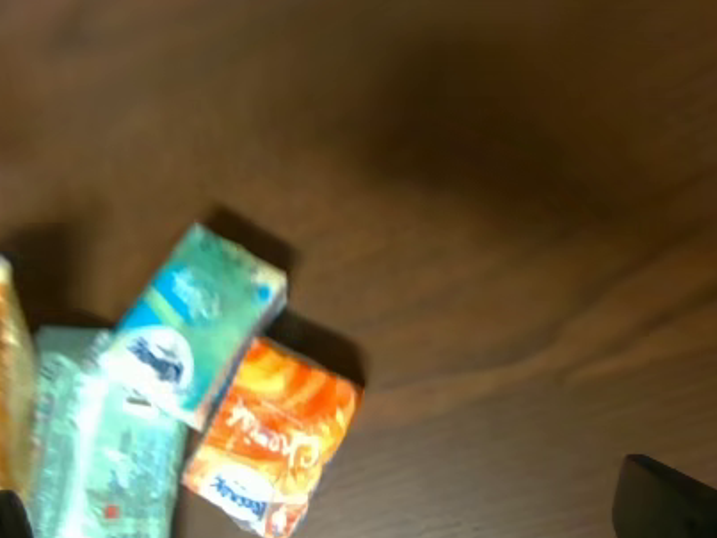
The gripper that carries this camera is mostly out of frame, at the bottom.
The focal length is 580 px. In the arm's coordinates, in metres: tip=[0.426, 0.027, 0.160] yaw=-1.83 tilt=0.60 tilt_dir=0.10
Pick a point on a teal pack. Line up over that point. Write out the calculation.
Teal pack: at (214, 294)
Spot straight below the gripper: (391, 439)
Offset right in the picture ~ -0.070 m
Offset up in the picture ~ 0.060 m
Picture right, in the arm's axes = (cos(yaw), sin(yaw)) = (cos(-1.83), sin(-1.83)) = (-0.256, -0.967)
Picture up, in the arm's axes = (-sin(yaw), cos(yaw)) = (0.967, -0.256)
Move = offset right * picture right + offset up * picture up = -0.070 * (-0.256, -0.967) + 0.060 * (0.967, -0.256) = (0.076, 0.052) m
Goal = tip + move = (0.426, 0.027) + (0.076, 0.052) = (0.502, 0.079) m
Length of the move = sqrt(0.076**2 + 0.052**2) = 0.092 m
Already lined up (within 0.02 m)? 0.092 >= 0.02, so no
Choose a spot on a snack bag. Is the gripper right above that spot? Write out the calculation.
Snack bag: at (285, 412)
Spot straight below the gripper: (391, 439)
Offset right in the picture ~ -0.040 m
Offset up in the picture ~ 0.012 m
Picture right, in the arm's axes = (cos(yaw), sin(yaw)) = (cos(-1.83), sin(-1.83)) = (-0.256, -0.967)
Picture up, in the arm's axes = (-sin(yaw), cos(yaw)) = (0.967, -0.256)
Move = offset right * picture right + offset up * picture up = -0.040 * (-0.256, -0.967) + 0.012 * (0.967, -0.256) = (0.022, 0.036) m
Goal = tip + move = (0.426, 0.027) + (0.022, 0.036) = (0.448, 0.063) m
Length of the move = sqrt(0.022**2 + 0.036**2) = 0.042 m
Lined up (within 0.02 m)? 0.042 >= 0.02, so no
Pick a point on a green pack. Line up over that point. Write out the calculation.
Green pack: at (112, 446)
Spot straight below the gripper: (391, 439)
Offset right in the picture ~ -0.119 m
Offset up in the picture ~ -0.005 m
Picture right, in the arm's axes = (cos(yaw), sin(yaw)) = (cos(-1.83), sin(-1.83)) = (-0.256, -0.967)
Picture up, in the arm's axes = (-sin(yaw), cos(yaw)) = (0.967, -0.256)
Move = offset right * picture right + offset up * picture up = -0.119 * (-0.256, -0.967) + (-0.005) * (0.967, -0.256) = (0.026, 0.116) m
Goal = tip + move = (0.426, 0.027) + (0.026, 0.116) = (0.452, 0.143) m
Length of the move = sqrt(0.026**2 + 0.116**2) = 0.119 m
Already lined up (within 0.02 m)? 0.119 >= 0.02, so no
